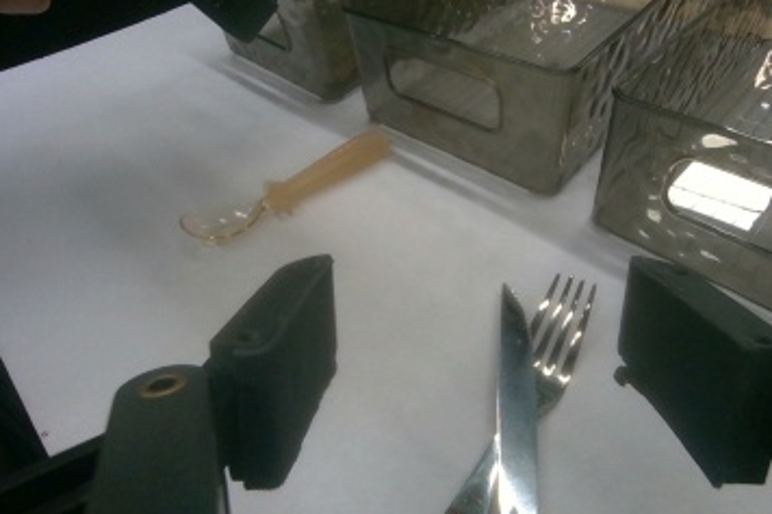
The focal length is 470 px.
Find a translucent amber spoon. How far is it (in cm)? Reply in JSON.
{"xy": [213, 226], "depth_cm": 27.2}
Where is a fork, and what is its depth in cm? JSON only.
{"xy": [556, 326], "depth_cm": 21.0}
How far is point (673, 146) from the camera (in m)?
0.187
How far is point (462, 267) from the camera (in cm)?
23.7
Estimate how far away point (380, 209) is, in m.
0.270
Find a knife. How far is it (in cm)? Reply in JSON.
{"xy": [517, 395], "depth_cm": 18.5}
